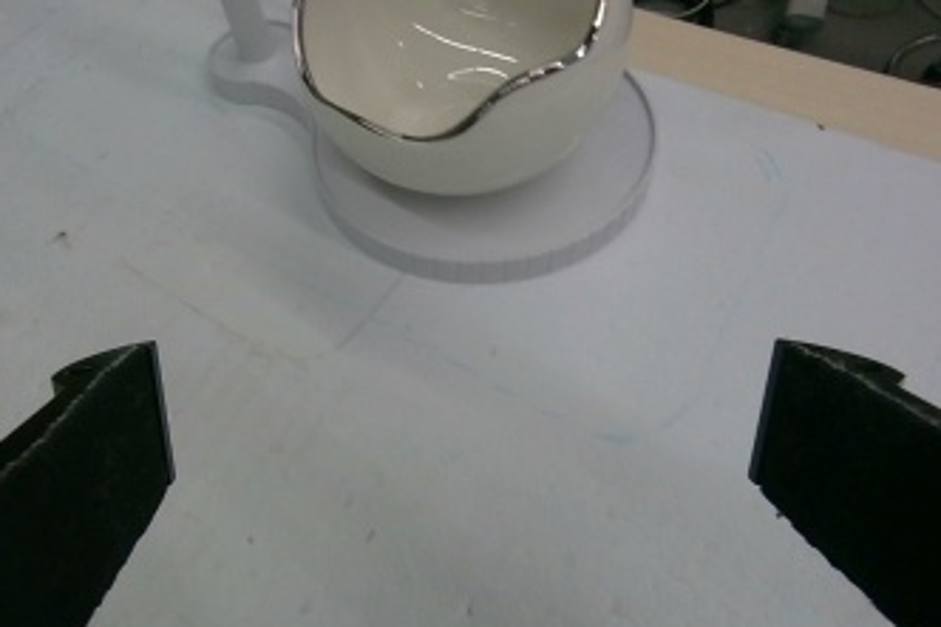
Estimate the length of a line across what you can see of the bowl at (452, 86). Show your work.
True span ≈ 11.8 cm
Edge pixels: (304, 97), (610, 97)
Span in the image = 610 - 304 = 306 px
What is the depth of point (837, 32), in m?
1.261
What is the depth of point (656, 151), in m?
0.286
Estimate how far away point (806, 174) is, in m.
0.287
